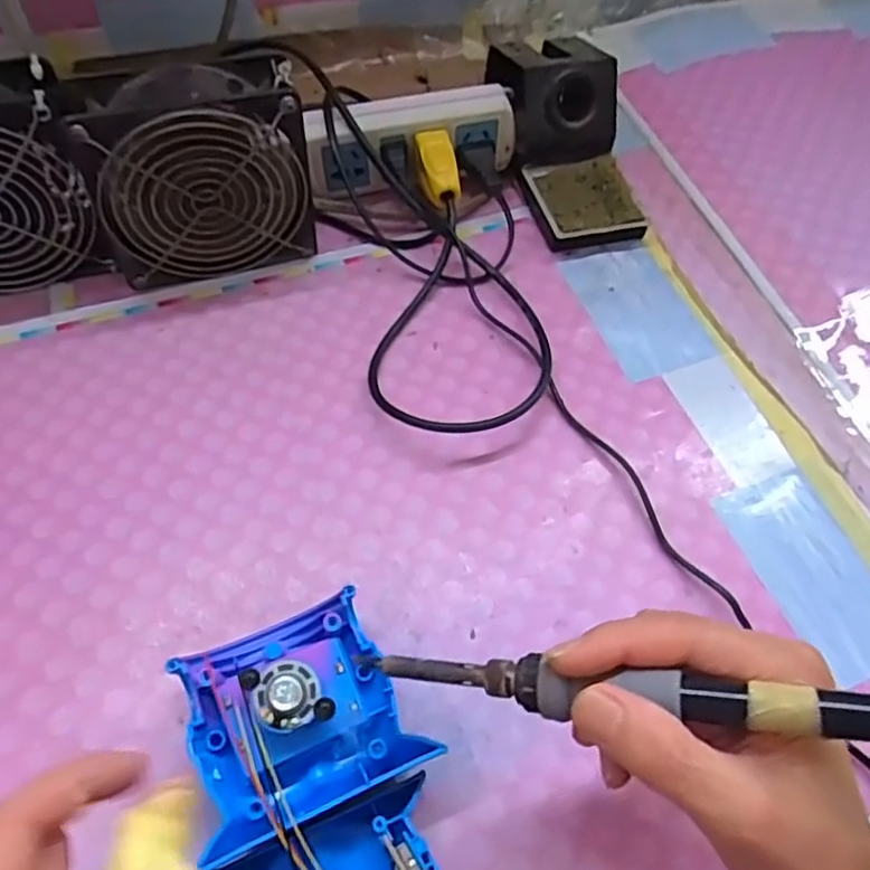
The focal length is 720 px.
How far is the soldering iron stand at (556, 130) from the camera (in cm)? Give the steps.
Opposite edges: (545, 40), (582, 247)
Physical span ~ 14.6 cm
Apparent span = sqrt((582 - 545)**2 + (247 - 40)**2) = 210 px
Depth = focal length * physical span / apparent span = 720 * 14.6 / 210 = 50.1 cm
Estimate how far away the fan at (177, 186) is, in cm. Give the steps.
Opposite edges: (83, 174), (302, 124)
Physical span ~ 13.1 cm
Apparent span = sqrt((302 - 83)**2 + (174 - 124)**2) = 225 px
Depth = focal length * physical span / apparent span = 720 * 13.1 / 225 = 41.9 cm
